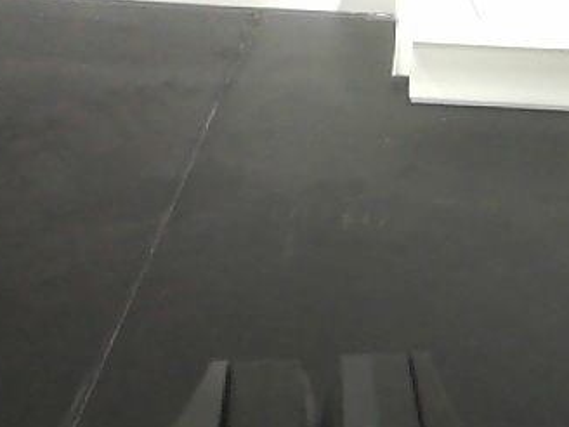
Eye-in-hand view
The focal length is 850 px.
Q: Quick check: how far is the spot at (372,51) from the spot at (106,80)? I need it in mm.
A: 214 mm
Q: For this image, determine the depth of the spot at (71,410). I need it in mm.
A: 345 mm
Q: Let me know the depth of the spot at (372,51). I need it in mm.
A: 699 mm
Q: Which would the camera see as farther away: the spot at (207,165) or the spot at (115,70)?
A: The spot at (115,70)
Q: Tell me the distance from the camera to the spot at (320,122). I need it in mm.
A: 581 mm
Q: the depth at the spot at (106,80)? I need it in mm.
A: 639 mm
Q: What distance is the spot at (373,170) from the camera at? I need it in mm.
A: 520 mm
